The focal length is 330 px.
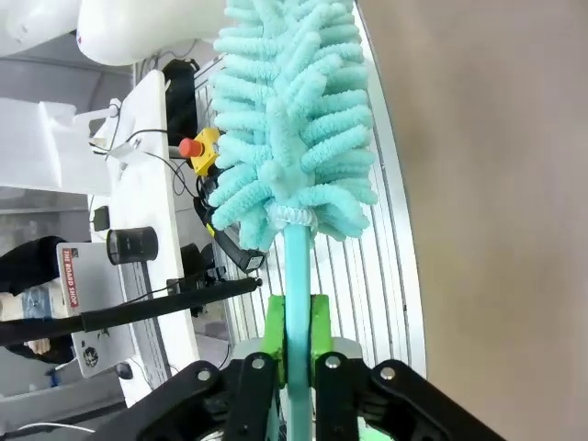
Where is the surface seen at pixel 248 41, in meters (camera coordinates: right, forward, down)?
(-0.018, 0.118, -0.074)

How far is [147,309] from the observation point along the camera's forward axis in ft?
1.206

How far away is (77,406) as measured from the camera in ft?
5.926

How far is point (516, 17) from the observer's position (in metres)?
0.228

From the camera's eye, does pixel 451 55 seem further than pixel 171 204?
No

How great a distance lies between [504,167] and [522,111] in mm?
57

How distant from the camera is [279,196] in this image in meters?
0.116

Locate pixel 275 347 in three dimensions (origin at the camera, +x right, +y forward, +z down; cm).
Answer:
(-0.7, 11.0, 4.2)

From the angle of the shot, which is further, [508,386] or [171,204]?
[171,204]

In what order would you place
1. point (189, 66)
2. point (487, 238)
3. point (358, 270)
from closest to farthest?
1. point (487, 238)
2. point (358, 270)
3. point (189, 66)

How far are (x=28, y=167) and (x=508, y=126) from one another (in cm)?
78.7

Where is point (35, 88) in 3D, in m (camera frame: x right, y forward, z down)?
(-2.544, 2.341, -1.357)

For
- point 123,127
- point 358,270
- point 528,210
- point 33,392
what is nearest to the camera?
point 528,210

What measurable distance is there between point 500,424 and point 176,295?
42.0 cm

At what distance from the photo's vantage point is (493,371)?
27.0cm

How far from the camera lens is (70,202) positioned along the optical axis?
7.772ft

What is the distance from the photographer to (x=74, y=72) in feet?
8.606

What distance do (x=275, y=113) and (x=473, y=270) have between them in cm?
26.4

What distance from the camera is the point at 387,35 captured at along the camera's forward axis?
0.319m

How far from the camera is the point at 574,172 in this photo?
0.712 feet

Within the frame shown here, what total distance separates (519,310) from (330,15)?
29.4 centimetres

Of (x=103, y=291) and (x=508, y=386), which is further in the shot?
(x=103, y=291)

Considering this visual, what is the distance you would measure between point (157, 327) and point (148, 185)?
0.345 meters
